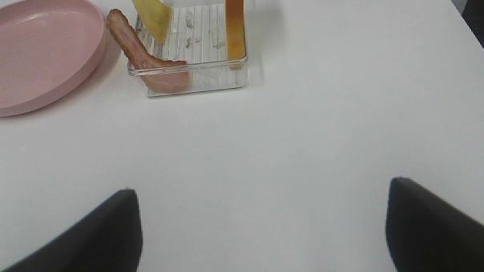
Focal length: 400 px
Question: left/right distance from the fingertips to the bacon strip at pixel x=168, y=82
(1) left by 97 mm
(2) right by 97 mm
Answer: (1) left by 97 mm

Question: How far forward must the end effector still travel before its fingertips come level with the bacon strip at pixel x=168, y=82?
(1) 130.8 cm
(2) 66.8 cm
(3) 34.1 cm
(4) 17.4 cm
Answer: (3) 34.1 cm

